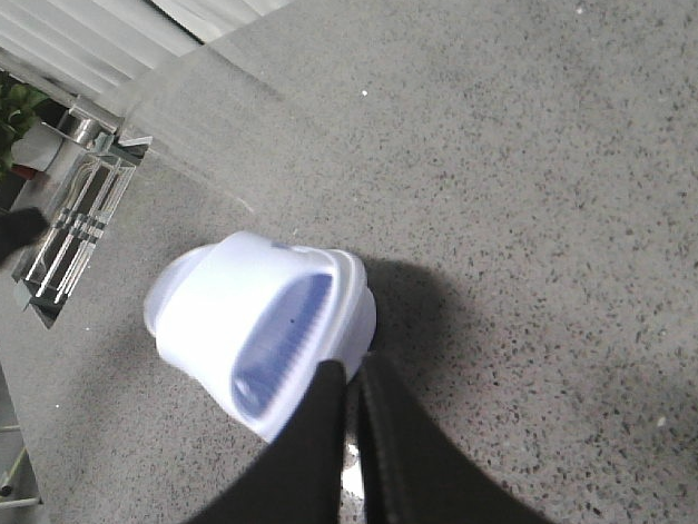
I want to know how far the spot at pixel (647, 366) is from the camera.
The distance between the lens and the spot at pixel (647, 366) is 20.7 centimetres.

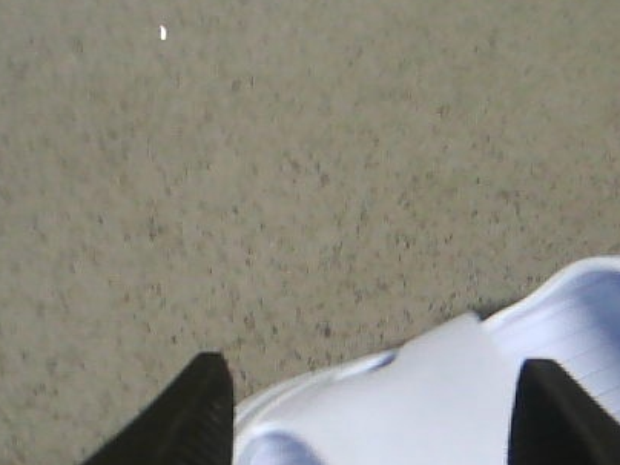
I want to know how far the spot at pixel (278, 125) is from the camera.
The distance between the lens and the spot at pixel (278, 125) is 38.0 centimetres.

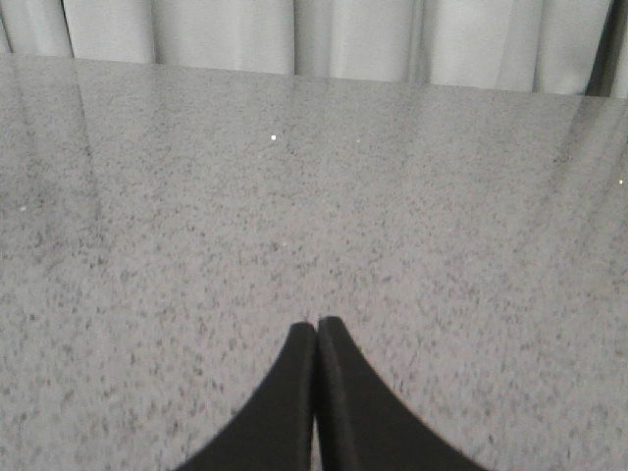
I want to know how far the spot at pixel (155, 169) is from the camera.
The distance between the lens and the spot at pixel (155, 169) is 34.2 centimetres.

